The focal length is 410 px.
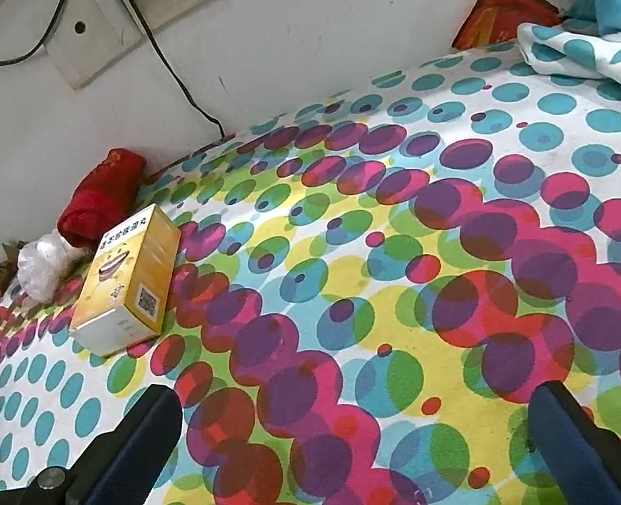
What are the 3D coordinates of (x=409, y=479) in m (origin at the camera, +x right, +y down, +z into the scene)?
(0.029, 0.068, 0.110)

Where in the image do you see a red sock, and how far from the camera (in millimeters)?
(101, 196), 295 millimeters

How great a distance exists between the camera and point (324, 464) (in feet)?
0.41

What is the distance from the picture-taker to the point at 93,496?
0.06 m

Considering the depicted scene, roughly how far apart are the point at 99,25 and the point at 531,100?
31.6cm

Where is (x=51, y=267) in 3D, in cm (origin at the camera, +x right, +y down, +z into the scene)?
(-22.6, 1.1, 31.2)

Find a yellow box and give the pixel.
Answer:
[128, 276]

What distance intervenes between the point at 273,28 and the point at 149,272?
19.5cm

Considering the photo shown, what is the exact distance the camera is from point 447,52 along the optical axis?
28.1 centimetres

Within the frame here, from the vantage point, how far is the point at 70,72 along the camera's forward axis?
0.29m

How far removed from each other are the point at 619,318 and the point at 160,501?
0.615ft

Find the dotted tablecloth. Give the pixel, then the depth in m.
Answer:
(490, 283), 0.141 m

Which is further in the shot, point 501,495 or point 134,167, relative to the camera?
point 134,167

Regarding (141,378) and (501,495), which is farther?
(141,378)

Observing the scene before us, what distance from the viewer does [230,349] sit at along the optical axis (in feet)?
0.60

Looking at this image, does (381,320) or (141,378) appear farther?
(141,378)

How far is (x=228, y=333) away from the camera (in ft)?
0.62

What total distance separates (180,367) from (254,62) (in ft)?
0.75

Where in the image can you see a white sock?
[43, 263]

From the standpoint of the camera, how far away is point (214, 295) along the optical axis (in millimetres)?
214

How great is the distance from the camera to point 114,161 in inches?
12.85
